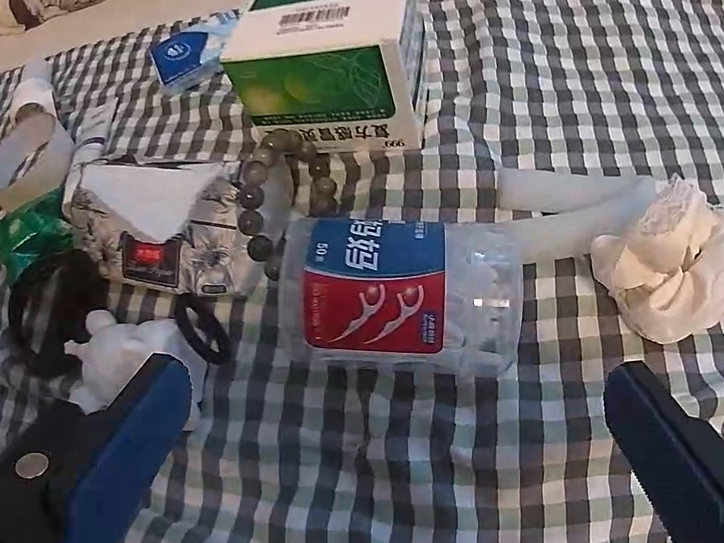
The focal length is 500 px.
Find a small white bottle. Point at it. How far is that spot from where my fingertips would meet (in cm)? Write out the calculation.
Where the fingertips would meet: pixel (404, 354), depth ≈ 12.9 cm
Small white bottle: pixel (416, 295), depth ≈ 17.2 cm
Ahead = object depth - fingertip depth = 17.2 - 12.9 = 4.3 cm
Right of the fingertips ≈ 0.4 cm
Down from the fingertips ≈ -0.9 cm
Straight-line distance = sqrt(ahead^2 + right^2 + down^2) = sqrt(4.3^2 + 0.4^2 + (-0.9)^2) = 4.4 cm
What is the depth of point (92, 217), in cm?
25.5
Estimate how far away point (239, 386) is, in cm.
21.8
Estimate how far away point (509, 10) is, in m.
0.321
